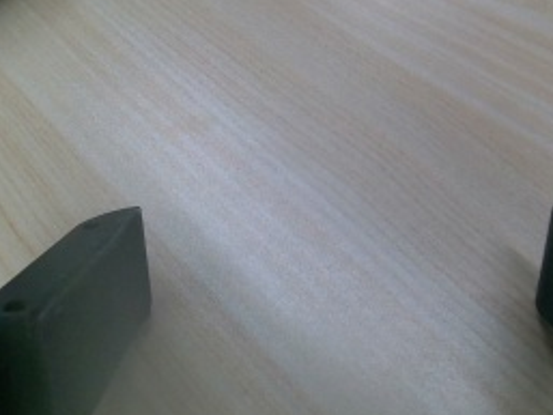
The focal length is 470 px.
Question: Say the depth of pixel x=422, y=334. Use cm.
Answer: 9.7 centimeters

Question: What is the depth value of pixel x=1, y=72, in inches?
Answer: 5.4 inches

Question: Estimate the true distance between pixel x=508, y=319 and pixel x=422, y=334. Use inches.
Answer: 0.8 inches

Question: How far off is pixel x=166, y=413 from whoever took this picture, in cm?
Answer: 9.3 centimeters

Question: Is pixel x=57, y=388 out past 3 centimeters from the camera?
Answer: yep

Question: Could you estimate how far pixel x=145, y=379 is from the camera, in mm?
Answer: 97 millimeters

